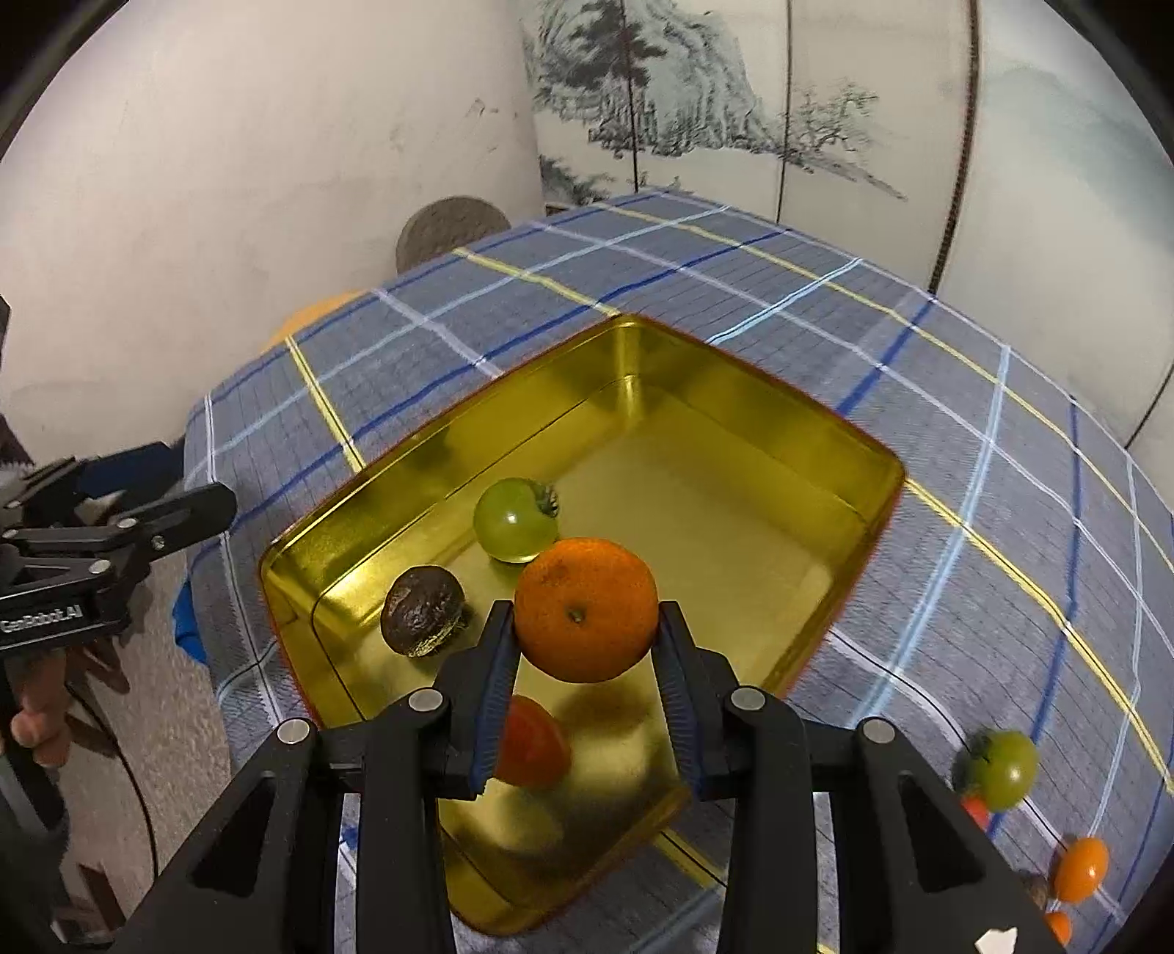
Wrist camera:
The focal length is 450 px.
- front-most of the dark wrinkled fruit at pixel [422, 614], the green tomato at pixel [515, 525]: the dark wrinkled fruit
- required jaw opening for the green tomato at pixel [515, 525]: 1.4in
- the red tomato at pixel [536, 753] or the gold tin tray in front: the red tomato
